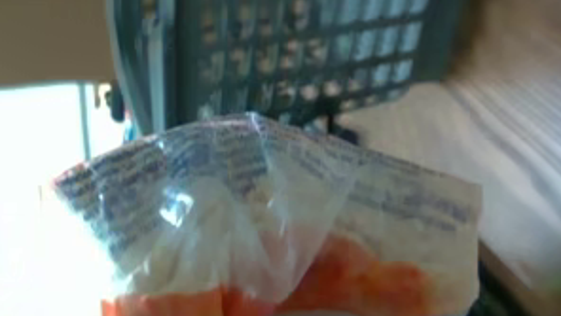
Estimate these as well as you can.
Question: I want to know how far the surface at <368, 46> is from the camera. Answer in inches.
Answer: 21.1 inches

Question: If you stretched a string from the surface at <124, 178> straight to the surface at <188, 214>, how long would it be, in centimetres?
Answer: 1.2 centimetres

